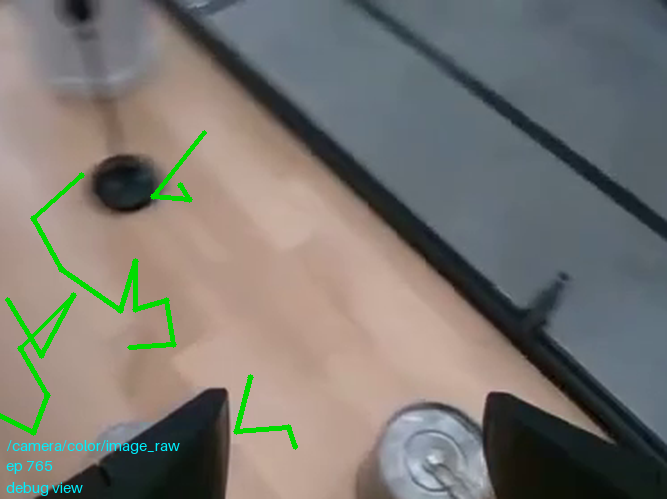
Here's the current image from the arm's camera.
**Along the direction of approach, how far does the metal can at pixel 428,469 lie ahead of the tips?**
roughly 8.2 inches

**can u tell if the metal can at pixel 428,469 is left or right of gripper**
right

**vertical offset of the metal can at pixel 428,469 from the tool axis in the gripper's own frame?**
6.2 inches down

